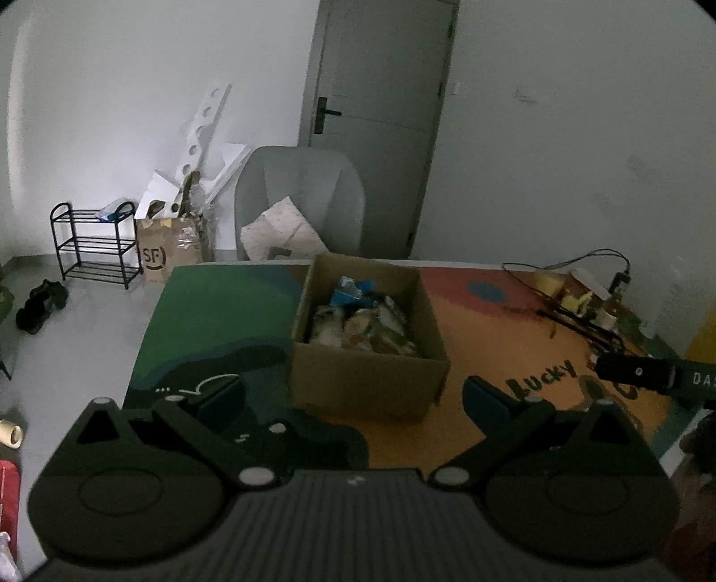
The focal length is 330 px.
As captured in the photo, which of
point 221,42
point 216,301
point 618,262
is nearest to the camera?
point 216,301

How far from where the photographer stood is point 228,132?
1.64m

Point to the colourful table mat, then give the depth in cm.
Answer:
(506, 340), 52.3 cm

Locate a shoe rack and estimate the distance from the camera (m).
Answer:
[92,244], 1.716 m

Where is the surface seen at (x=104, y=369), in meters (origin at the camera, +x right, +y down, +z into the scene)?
(-1.109, 0.311, 1.159)

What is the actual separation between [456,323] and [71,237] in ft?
7.83

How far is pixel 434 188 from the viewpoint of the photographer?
2.01 meters

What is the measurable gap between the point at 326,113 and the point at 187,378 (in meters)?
1.81

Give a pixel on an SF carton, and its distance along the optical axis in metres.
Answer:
[168, 255], 1.638 metres

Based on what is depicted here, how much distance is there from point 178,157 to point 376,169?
1.22 m

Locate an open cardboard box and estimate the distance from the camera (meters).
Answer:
[367,381], 0.313 meters

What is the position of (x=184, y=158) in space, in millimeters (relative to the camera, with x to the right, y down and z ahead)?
(-950, -786, 1573)

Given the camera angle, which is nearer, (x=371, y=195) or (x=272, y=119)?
(x=272, y=119)

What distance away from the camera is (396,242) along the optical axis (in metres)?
2.32

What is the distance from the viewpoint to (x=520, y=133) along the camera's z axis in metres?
1.22

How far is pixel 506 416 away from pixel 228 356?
37.3cm

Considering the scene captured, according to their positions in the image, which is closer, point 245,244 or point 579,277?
point 579,277

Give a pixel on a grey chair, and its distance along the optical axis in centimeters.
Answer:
(304, 206), 117.6 centimeters

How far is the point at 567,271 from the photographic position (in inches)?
37.98

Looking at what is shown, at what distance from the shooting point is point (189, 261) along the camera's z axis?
1686mm

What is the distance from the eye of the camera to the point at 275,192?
112.0 centimetres

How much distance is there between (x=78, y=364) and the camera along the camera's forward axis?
1132 millimetres
